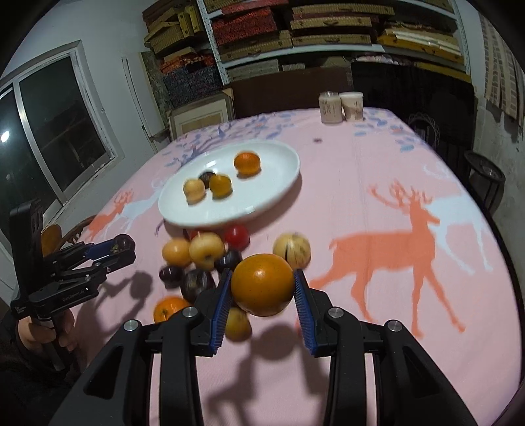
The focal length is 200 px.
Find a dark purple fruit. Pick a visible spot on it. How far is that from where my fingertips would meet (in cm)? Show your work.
Where the fingertips would meet: at (265, 279), depth ≈ 12.9 cm
Dark purple fruit: at (232, 258), depth ≈ 21.2 cm
Ahead = object depth - fingertip depth = 21.2 - 12.9 = 8.3 cm
Right of the fingertips ≈ -3.4 cm
Down from the fingertips ≈ 0.0 cm
Straight-line distance = sqrt(ahead^2 + right^2 + down^2) = sqrt(8.3^2 + (-3.4)^2 + 0.0^2) = 9.0 cm
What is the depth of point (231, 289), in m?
0.109
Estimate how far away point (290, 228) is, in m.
0.257
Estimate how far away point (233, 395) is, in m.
0.125
